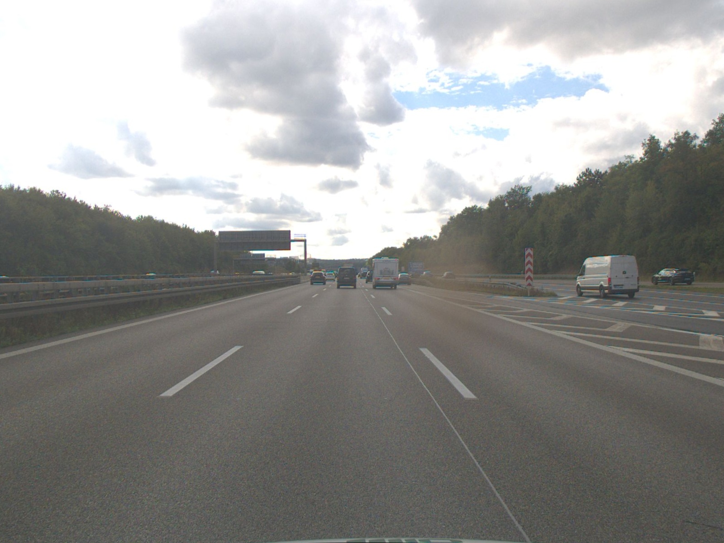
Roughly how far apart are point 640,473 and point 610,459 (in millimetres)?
398

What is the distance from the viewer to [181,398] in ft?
28.9

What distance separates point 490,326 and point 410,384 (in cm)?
1135

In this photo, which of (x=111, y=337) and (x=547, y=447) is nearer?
(x=547, y=447)

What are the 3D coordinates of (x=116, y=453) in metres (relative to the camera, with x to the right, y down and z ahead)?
(-2.07, 1.46, 6.17)

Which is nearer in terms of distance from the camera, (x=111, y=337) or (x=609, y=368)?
(x=609, y=368)

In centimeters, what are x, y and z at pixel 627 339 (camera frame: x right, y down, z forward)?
(626, 153, 1720)

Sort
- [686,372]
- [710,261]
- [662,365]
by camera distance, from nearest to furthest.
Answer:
1. [686,372]
2. [662,365]
3. [710,261]

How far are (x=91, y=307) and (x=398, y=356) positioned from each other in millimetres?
11236

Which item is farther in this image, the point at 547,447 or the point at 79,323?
the point at 79,323

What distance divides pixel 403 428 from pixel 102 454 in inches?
110

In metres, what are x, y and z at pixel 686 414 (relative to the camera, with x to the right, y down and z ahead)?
(3.56, 1.49, 8.00)

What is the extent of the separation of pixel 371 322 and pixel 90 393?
13.0 metres

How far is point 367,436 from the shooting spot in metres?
6.85

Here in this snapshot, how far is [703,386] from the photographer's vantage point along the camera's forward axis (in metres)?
9.88

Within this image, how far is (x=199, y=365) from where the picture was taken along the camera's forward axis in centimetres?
1180

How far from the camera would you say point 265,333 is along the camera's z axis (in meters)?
17.7

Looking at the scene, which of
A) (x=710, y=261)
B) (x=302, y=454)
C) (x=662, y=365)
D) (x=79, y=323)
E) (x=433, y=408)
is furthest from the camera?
(x=710, y=261)

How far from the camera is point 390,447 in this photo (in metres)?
6.33

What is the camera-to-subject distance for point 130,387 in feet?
31.4

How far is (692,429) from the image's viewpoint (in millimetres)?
7294

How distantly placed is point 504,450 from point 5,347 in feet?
38.6

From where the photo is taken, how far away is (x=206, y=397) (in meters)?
8.98
